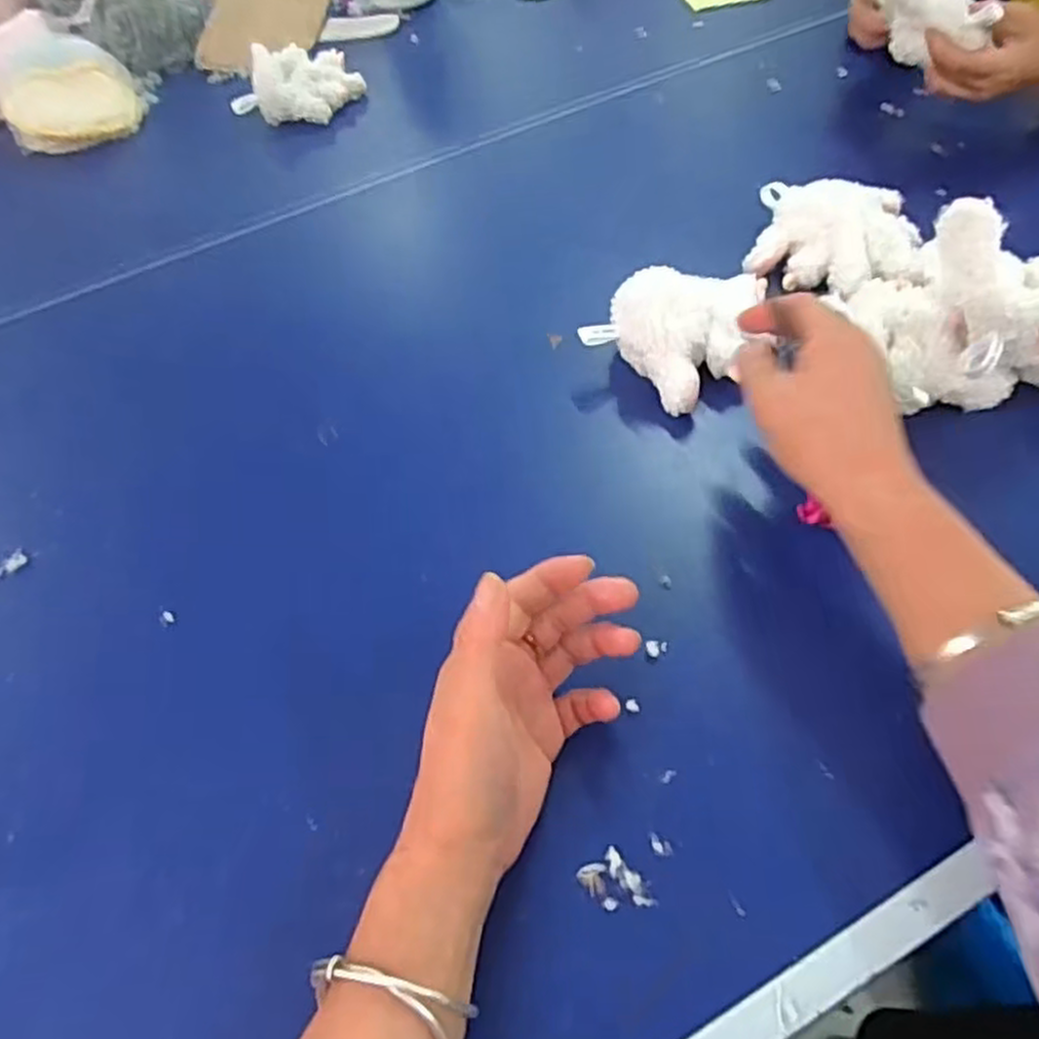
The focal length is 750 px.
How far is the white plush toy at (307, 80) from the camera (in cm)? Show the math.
Edges: (251, 85), (366, 87)
Physical size: about 13.5 cm
Size in the image = sqrt((366 - 251)^2 + (87 - 85)^2) = 115 px
Depth = focal length * physical size / size in the image = 750 * 13.5 / 115 = 88.0 cm
